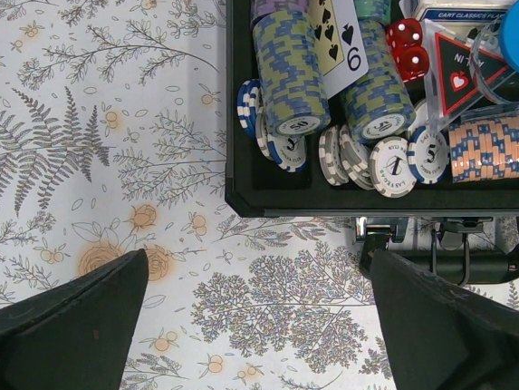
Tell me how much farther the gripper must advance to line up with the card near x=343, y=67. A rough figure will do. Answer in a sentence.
The approach depth from the fingertips to the card near x=343, y=67 is about 5 in.
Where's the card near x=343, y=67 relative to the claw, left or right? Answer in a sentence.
With the gripper as reference, the card near x=343, y=67 sits to the right.
